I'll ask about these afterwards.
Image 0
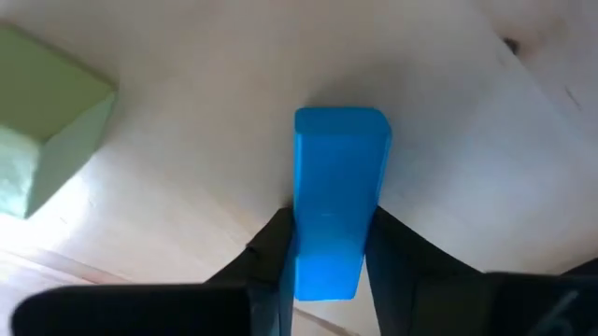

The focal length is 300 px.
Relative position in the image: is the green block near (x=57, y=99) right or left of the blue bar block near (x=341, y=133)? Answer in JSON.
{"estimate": "left"}
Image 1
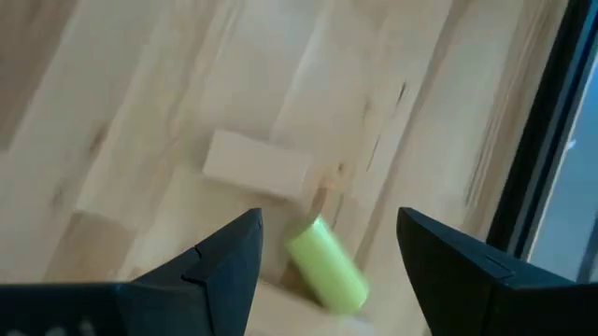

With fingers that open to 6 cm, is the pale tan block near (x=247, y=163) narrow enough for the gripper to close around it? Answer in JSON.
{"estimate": true}
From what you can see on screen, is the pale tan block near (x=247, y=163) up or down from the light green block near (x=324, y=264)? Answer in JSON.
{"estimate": "up"}
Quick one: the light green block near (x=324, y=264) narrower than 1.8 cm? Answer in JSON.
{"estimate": false}
